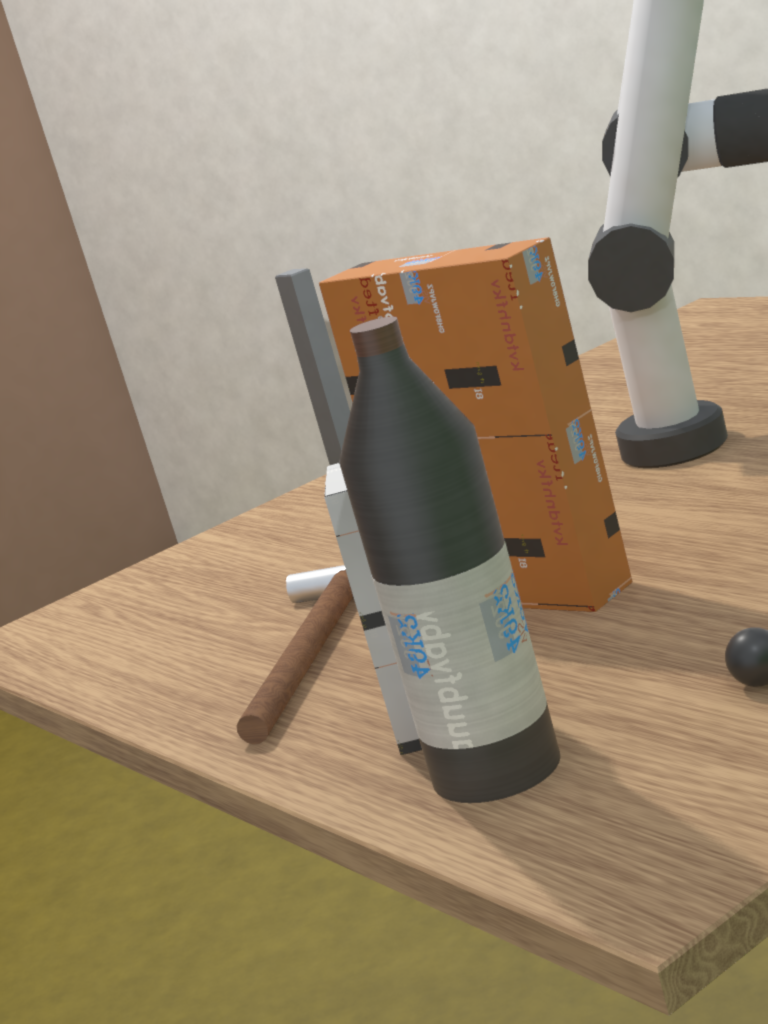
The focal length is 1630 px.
the ball near (x=748, y=656) distance from lens - 108 cm
viewer distance to the box near (x=512, y=399) - 126 cm
the point at (x=647, y=248) depth (from camera) - 153 cm
depth of the hammer near (x=298, y=649) - 133 cm
